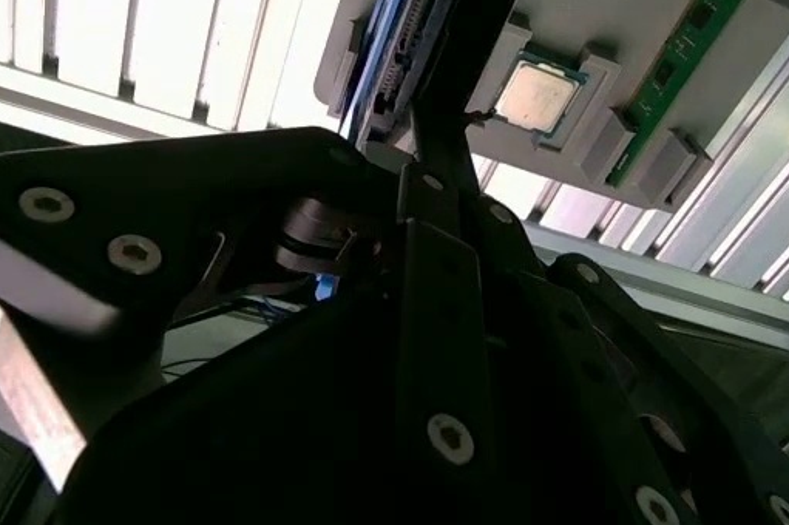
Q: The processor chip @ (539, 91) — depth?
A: Somewhere near 29.3 cm.
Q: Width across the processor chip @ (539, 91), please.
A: Maybe 3.2 cm.
